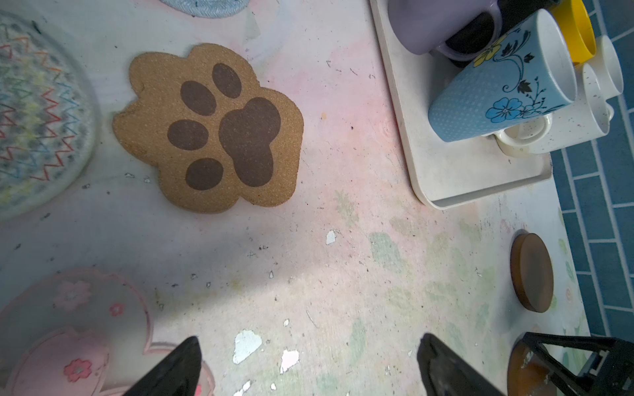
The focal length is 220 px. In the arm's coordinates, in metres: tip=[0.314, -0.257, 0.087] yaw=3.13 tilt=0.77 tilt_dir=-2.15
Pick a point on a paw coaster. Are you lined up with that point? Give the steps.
Paw coaster: at (216, 129)
Going straight down, the gripper lands at: (258, 307)
Error right in the image ~ -0.035 m
Error up in the image ~ 0.117 m
Image right, in the arm's axes = (cos(yaw), sin(yaw)) = (cos(3.13), sin(3.13)) = (-1.000, 0.012)
Image up, in the arm's axes = (-sin(yaw), cos(yaw)) = (-0.012, -1.000)
Move = error right * image right + error up * image up = -0.035 * (-1.000, 0.012) + 0.117 * (-0.012, -1.000) = (0.034, -0.117) m
Target = tip + move = (0.314, -0.257) + (0.034, -0.117) = (0.348, -0.374) m
Length of the move = sqrt(0.034**2 + (-0.117)**2) = 0.122 m
Lined up (within 0.02 m)? 0.122 >= 0.02, so no
